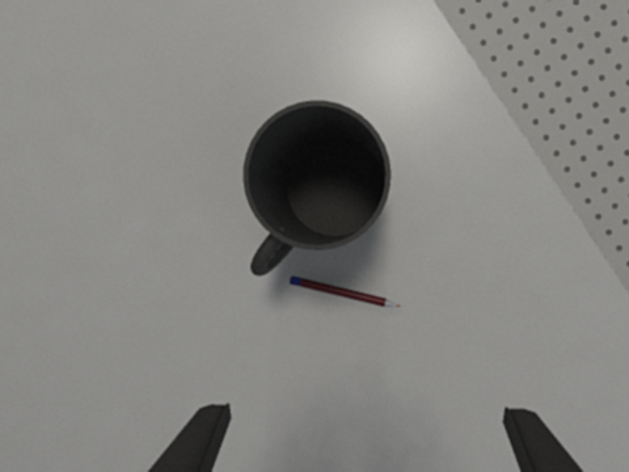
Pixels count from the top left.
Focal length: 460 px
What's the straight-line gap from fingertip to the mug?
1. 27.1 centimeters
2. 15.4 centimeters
1
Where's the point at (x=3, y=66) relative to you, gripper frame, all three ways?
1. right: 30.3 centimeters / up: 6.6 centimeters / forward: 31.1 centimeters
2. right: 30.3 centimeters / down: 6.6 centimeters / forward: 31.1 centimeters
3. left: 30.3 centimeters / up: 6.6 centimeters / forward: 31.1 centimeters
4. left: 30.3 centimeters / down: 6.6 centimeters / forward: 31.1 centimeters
3
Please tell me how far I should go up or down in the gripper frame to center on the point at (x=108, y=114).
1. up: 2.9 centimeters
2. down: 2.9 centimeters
1
